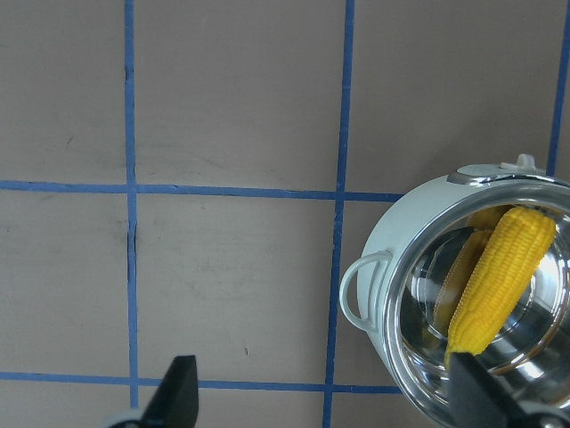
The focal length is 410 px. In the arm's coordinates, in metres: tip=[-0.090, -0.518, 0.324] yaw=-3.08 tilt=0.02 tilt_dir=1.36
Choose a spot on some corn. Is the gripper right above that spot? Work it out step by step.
Corn: pixel (521, 240)
Where the gripper would land: (299, 229)
Gap right in the picture ≈ 0.209 m
Gap up in the picture ≈ 0.002 m
Picture right, in the arm's axes = (cos(yaw), sin(yaw)) = (cos(-3.08), sin(-3.08)) = (-0.998, -0.062)
Picture up, in the arm's axes = (-sin(yaw), cos(yaw)) = (0.062, -0.998)
Move = gap right × picture right + gap up × picture up = 0.209 × (-0.998, -0.062) + 0.002 × (0.062, -0.998) = (-0.208, -0.015) m
Target = tip + move = (-0.090, -0.518) + (-0.208, -0.015) = (-0.298, -0.533) m
Distance to move = √((-0.208)² + (-0.015)²) = 0.209 m
Lined up (within 0.02 m)? 0.209 ≥ 0.02, so no
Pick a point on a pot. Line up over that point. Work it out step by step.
Pot: pixel (412, 247)
Where the gripper would land: (299, 229)
Gap right in the picture ≈ 0.093 m
Gap up in the picture ≈ 0.005 m, ignoring height (the point only appears below the landing spot because of the viewpoint)
Picture right, in the arm's axes = (cos(yaw), sin(yaw)) = (cos(-3.08), sin(-3.08)) = (-0.998, -0.062)
Picture up, in the arm's axes = (-sin(yaw), cos(yaw)) = (0.062, -0.998)
Move = gap right × picture right + gap up × picture up = 0.093 × (-0.998, -0.062) + 0.005 × (0.062, -0.998) = (-0.093, -0.011) m
Target = tip + move = (-0.090, -0.518) + (-0.093, -0.011) = (-0.183, -0.529) m
Distance to move = √((-0.093)² + (-0.011)²) = 0.094 m
Lined up before the move (within 0.02 m)? 0.094 ≥ 0.02, so no
